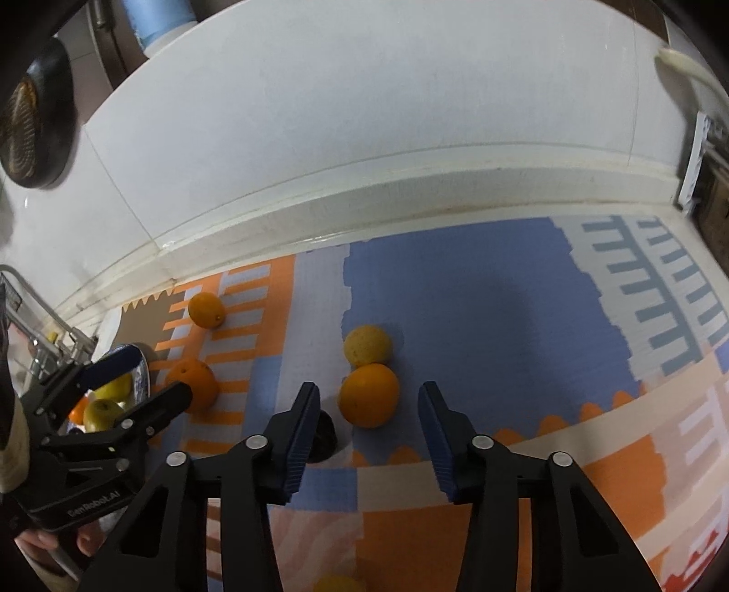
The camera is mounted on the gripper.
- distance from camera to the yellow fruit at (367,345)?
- Close to 15.5 cm.
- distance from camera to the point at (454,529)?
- Close to 10.3 cm.
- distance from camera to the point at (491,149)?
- Close to 20.7 cm.
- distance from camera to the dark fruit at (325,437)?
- Close to 12.9 cm.
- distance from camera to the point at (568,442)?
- Close to 11.2 cm.
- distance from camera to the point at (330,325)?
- Close to 19.7 cm.
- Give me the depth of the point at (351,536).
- Roughly 11.0 cm from the viewpoint.
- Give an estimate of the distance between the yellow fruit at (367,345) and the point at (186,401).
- About 11.4 cm, straight-line.
